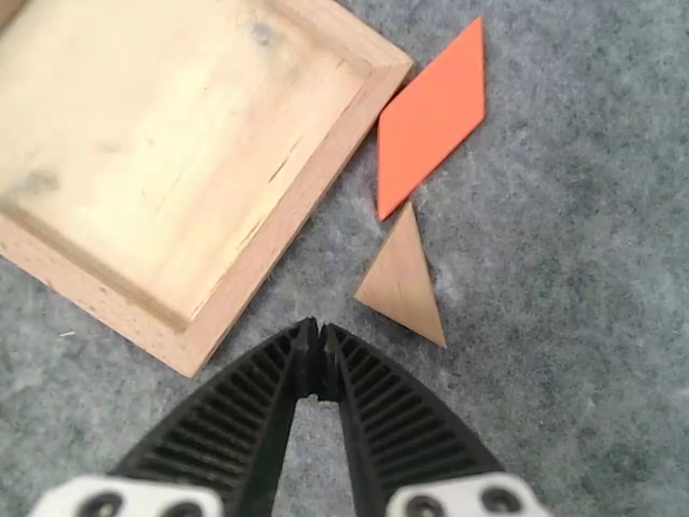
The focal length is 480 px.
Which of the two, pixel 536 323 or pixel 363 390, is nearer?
pixel 363 390

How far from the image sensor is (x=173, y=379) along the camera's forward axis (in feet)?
0.497

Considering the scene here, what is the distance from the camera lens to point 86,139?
15.2 centimetres

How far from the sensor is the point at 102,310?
0.141 m

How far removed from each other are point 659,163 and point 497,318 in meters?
0.082

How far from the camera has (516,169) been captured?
0.167m

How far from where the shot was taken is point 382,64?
0.511 feet

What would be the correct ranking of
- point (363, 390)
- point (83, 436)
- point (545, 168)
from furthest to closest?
point (545, 168)
point (83, 436)
point (363, 390)

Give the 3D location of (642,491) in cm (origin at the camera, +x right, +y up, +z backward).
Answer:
(9.8, -7.9, -16.4)

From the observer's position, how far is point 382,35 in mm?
165

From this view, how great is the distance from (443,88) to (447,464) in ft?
0.382

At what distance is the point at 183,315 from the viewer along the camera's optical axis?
149mm

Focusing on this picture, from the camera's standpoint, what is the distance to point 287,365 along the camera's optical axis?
0.360ft

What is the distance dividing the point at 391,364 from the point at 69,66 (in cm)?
13.6

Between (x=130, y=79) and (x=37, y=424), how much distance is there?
0.362ft

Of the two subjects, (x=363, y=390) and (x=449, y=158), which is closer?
(x=363, y=390)

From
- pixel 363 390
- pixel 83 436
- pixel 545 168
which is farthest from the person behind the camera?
pixel 545 168

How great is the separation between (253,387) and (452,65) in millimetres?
118

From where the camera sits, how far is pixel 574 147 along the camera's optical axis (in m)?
0.170

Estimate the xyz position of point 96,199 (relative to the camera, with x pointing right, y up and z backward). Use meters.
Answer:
(-0.080, 0.018, -0.151)

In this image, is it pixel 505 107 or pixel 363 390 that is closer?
pixel 363 390

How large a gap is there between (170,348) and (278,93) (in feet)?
0.285

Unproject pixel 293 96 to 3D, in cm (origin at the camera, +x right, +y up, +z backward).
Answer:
(-2.0, 5.3, -15.9)
